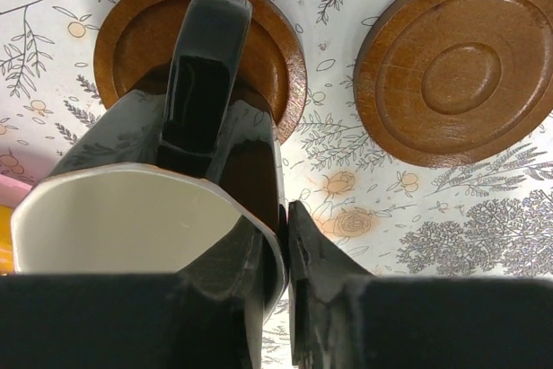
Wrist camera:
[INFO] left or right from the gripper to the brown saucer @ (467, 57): right
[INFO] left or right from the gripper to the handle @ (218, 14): left
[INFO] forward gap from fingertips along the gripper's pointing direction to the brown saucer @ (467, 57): 0.082 m
